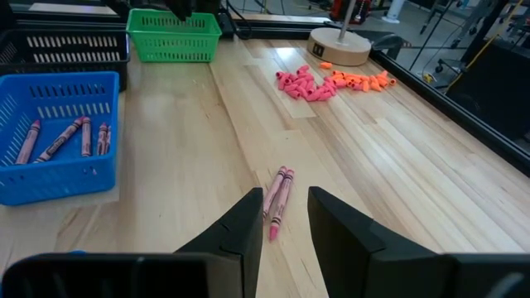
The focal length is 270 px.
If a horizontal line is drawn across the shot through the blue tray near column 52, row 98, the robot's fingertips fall below it.
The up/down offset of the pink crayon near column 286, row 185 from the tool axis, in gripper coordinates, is 85 millimeters down.
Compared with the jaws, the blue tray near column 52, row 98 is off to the left.
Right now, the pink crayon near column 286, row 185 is 192 millimeters from the gripper tips.
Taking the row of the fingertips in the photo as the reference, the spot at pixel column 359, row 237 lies below it.
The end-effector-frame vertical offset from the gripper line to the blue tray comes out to 4 millimeters up.
